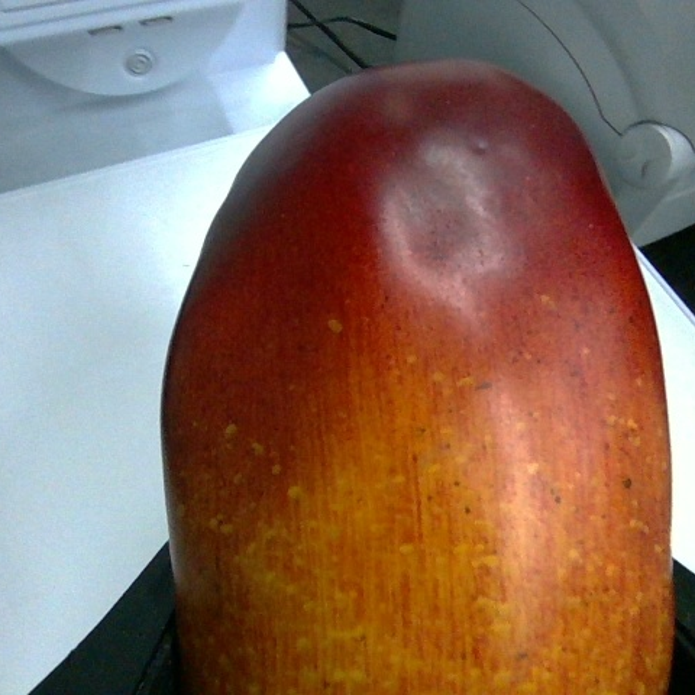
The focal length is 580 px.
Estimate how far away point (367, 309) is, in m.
0.060
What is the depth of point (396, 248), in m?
0.062
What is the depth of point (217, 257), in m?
0.071
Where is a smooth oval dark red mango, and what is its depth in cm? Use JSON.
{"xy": [423, 420], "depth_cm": 5.8}
